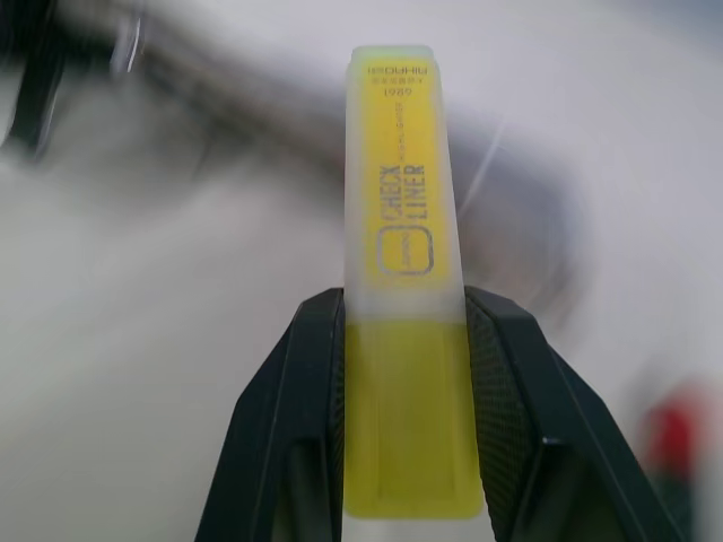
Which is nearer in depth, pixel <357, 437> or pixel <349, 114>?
pixel <357, 437>

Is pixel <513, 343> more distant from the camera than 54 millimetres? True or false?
True

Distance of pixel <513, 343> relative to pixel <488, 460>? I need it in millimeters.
20

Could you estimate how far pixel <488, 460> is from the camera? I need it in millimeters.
72

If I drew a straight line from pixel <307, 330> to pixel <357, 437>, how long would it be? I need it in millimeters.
23

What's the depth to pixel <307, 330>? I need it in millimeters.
73

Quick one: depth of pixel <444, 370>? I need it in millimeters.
83

